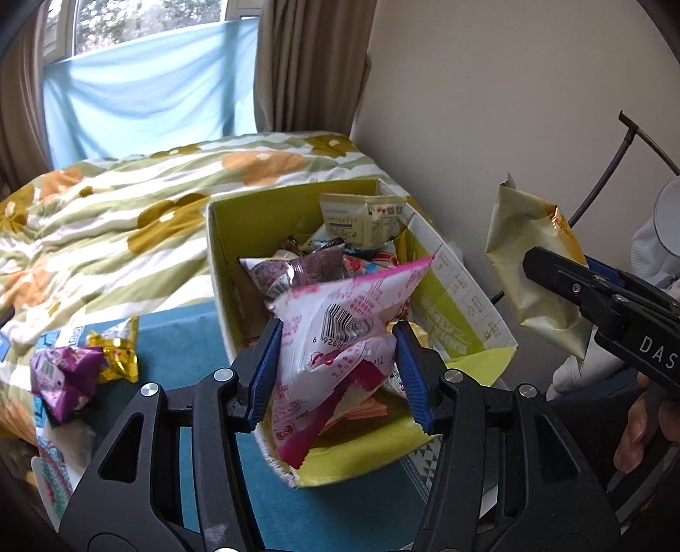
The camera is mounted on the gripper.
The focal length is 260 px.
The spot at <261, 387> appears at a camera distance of 80 mm.
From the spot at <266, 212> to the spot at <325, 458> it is 291 mm.
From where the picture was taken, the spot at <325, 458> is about 177 mm away.
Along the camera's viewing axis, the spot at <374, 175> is 989 mm out.
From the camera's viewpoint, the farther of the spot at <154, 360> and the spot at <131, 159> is the spot at <131, 159>.
